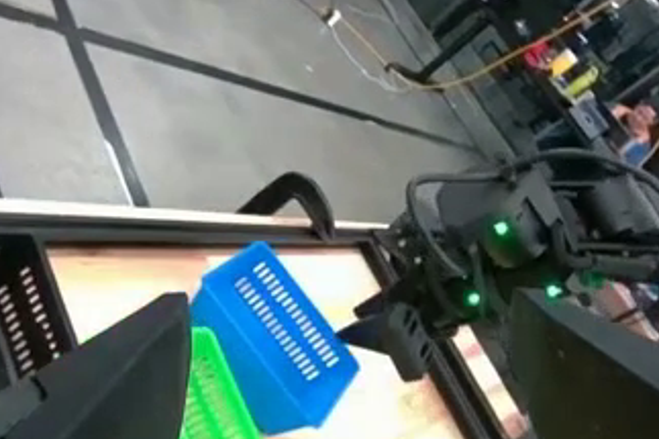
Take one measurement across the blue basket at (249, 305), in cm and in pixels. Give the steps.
Real size ≈ 15.9 cm
Opposite edges: (222, 266), (324, 419)
Size in pixels = √((324 - 222)² + (419 - 266)²) = 184 px
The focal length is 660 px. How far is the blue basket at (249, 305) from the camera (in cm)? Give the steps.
Distance from the camera = focal length × real size / size in pixels = 660 × 15.9 / 184 = 57.0 cm
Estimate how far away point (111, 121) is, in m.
2.078
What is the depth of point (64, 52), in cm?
212.5
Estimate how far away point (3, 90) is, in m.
1.820
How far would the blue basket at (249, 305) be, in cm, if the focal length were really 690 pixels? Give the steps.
Distance from the camera = focal length × real size / size in pixels = 690 × 15.9 / 184 = 59.6 cm
